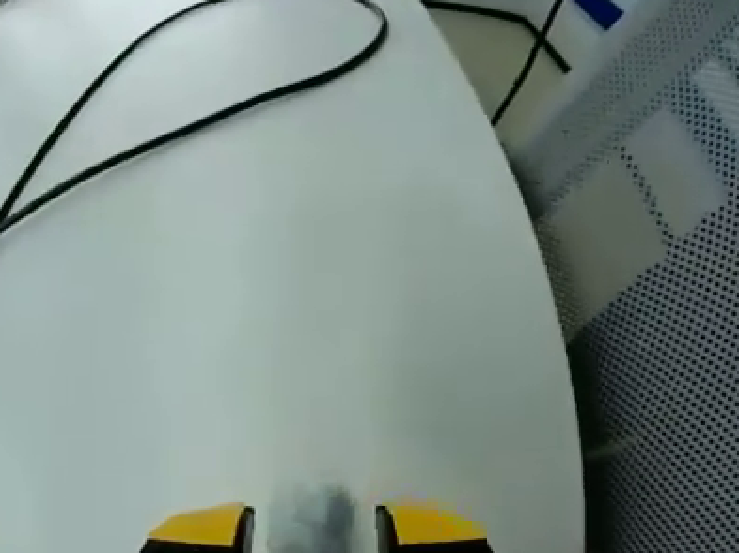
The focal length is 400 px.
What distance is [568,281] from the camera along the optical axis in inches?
7.86

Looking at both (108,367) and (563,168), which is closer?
(108,367)

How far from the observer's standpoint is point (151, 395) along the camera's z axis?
139mm

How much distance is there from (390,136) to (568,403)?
0.546 feet

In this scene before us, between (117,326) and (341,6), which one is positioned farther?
(341,6)

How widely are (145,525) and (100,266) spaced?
0.412 feet

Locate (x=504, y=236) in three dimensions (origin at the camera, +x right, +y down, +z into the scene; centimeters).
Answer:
(6.8, -2.1, 19.3)

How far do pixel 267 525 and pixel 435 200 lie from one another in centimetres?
16.6

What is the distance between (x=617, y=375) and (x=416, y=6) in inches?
13.94

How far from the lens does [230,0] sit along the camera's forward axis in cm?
31.8

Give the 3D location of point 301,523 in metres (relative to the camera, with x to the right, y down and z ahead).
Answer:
(-0.023, 0.089, 0.123)

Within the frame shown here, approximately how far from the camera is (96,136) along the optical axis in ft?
0.694

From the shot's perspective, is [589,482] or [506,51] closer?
[589,482]

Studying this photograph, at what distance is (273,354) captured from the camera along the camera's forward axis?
0.502 ft

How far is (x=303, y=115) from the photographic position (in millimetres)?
223

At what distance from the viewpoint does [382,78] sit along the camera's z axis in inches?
9.81

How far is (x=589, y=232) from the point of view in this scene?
7.64 inches
